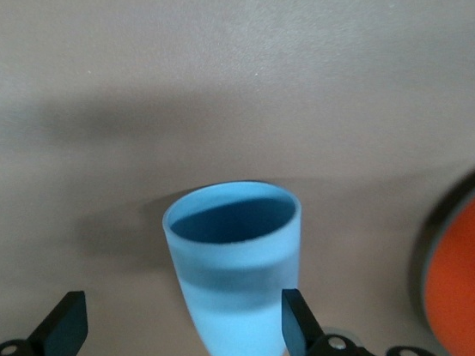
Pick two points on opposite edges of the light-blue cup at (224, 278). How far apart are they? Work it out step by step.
Actual size ≈ 7.0 cm
Edges: (178, 278), (297, 278)
Size in pixels = 297 − 178 = 119 px
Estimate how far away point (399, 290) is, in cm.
24.4
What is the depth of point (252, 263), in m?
0.171
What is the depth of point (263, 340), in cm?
19.5
